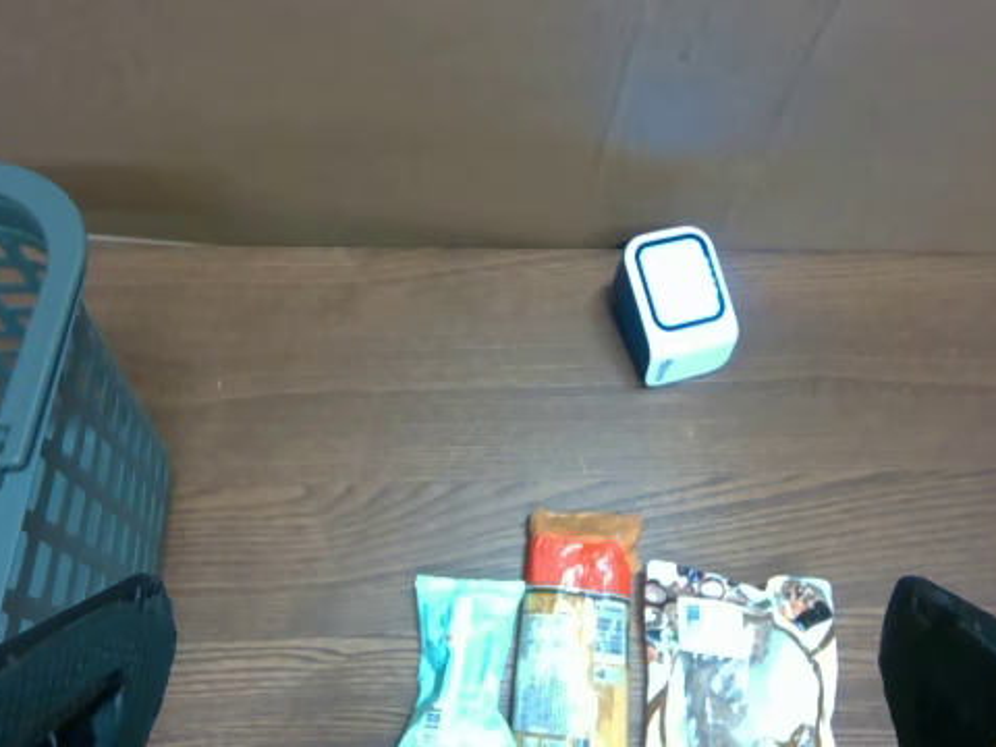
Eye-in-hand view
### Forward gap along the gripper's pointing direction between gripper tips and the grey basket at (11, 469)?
17.8 cm

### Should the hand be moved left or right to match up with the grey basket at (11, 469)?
left

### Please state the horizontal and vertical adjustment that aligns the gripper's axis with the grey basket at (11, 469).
22.8 cm left, 9.7 cm down

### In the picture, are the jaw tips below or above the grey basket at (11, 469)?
below

